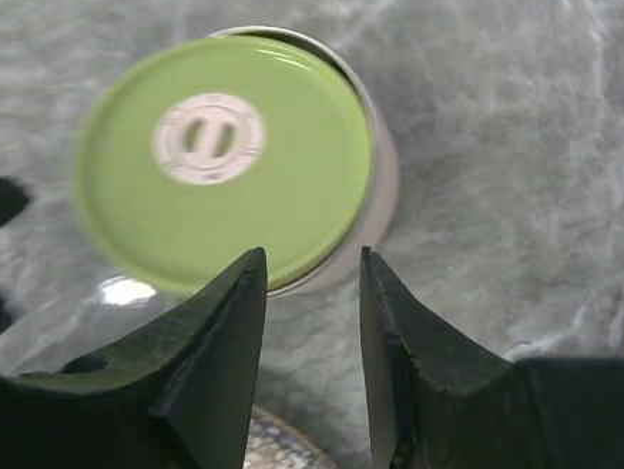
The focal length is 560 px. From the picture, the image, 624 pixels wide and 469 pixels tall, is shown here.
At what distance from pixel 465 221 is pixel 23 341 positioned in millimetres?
259

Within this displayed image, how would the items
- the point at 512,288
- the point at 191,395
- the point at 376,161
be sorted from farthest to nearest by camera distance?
the point at 512,288
the point at 376,161
the point at 191,395

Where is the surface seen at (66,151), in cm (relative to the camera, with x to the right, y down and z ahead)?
(-14.7, -5.0, 33.5)

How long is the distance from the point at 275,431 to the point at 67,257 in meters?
0.161

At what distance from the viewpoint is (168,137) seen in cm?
22.6

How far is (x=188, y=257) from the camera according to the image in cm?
20.8

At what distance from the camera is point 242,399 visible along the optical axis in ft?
0.408

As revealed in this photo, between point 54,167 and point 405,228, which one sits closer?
point 405,228

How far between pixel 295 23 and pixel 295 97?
104 millimetres

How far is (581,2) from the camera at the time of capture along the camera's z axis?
0.837 ft

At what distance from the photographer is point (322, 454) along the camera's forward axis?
0.255 meters

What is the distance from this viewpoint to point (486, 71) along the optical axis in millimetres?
266

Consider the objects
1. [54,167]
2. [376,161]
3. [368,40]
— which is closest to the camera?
[376,161]

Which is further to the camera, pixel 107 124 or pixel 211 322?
pixel 107 124

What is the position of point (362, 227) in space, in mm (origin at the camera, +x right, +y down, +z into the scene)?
(19, -3, 206)

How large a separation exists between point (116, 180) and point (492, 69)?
18.1 cm

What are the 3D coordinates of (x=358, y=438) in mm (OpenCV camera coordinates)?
(22, 97, 273)

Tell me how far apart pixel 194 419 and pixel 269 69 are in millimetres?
165

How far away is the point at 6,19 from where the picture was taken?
0.357 m

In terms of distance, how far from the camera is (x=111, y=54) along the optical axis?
33.1 cm

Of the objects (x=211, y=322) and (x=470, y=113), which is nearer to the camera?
(x=211, y=322)

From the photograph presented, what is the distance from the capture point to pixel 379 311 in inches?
4.05

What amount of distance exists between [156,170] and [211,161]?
24 mm
